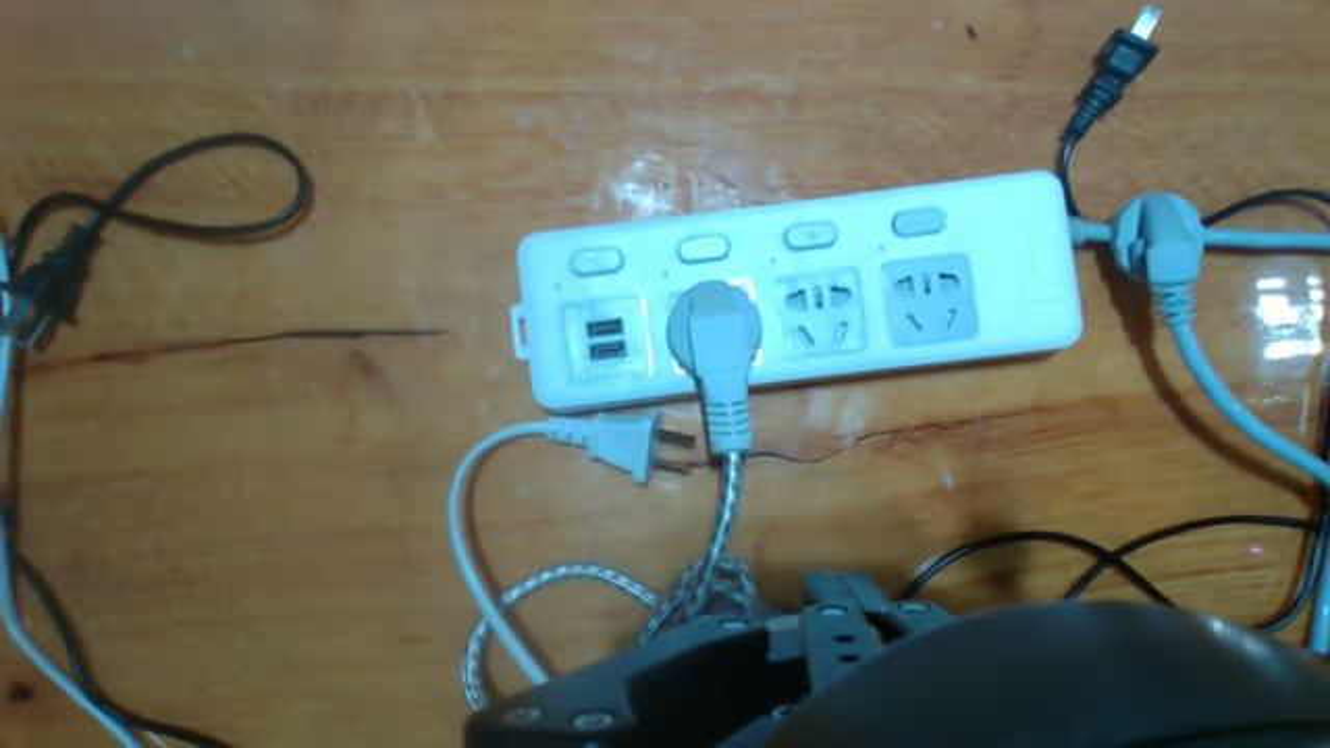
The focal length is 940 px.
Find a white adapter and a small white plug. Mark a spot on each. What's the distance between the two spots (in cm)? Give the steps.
White adapter: at (917, 277), depth ≈ 36.5 cm
Small white plug: at (620, 439), depth ≈ 37.7 cm
Gap in the image plane ≈ 13.3 cm
Depth gap = 37.7 - 36.5 = 1.2 cm
Distance = sqrt(gap in the image plane^2 + depth gap^2) = sqrt(13.3^2 + 1.2^2) = 13.4 cm
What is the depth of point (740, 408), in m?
0.333
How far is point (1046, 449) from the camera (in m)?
0.391
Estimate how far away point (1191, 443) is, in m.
0.390
